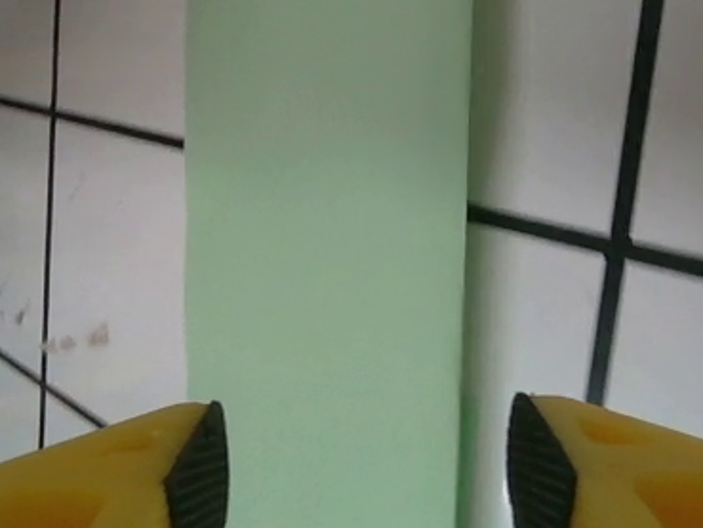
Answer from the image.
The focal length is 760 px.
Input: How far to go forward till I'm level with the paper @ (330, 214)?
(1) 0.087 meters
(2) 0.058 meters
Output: 1
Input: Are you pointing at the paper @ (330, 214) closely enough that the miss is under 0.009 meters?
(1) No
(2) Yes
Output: 1
